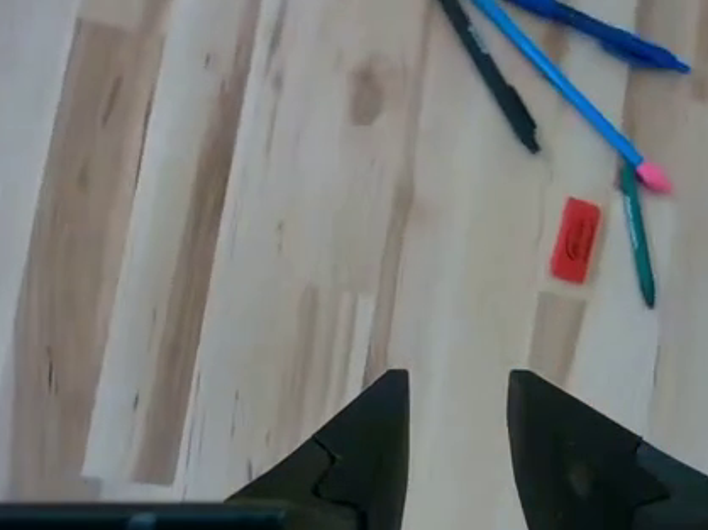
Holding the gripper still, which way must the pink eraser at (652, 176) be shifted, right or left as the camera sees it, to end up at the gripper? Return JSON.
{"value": "left"}

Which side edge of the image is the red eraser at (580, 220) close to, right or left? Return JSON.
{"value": "right"}

